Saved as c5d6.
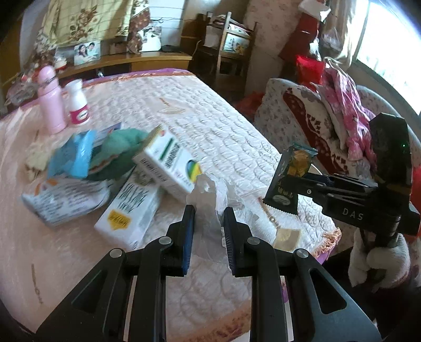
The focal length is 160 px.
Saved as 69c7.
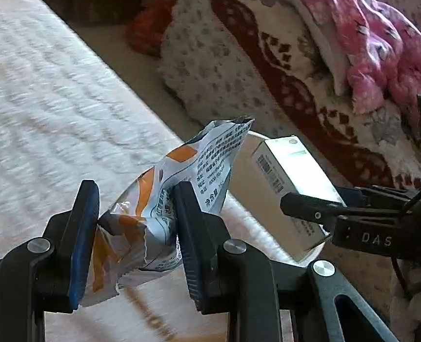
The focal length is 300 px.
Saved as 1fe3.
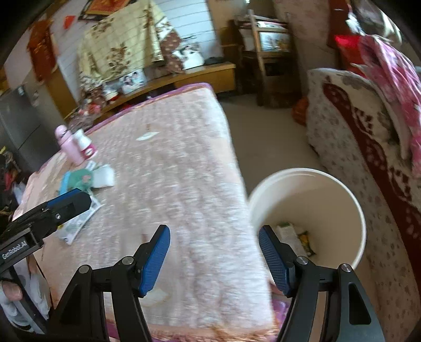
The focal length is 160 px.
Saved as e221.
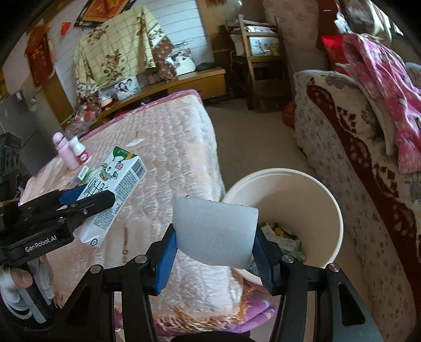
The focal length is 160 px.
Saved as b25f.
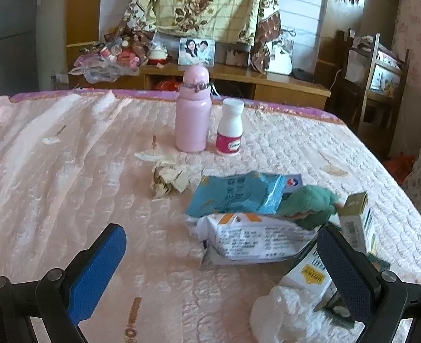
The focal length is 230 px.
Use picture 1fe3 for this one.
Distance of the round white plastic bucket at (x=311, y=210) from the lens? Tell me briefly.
Roughly 15.6 inches.
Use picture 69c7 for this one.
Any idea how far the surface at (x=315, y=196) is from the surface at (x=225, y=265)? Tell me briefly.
Around 7.2 inches.
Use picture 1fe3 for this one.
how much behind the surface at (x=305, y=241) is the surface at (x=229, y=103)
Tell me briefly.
Close to 39.2 inches.
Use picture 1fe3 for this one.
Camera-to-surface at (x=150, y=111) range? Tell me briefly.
It's about 21.4 inches away.
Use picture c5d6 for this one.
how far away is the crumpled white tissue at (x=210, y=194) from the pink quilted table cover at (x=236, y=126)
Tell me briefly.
Roughly 12.1 inches in a straight line.
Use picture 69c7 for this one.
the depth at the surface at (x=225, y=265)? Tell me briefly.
Maybe 3.1 inches.
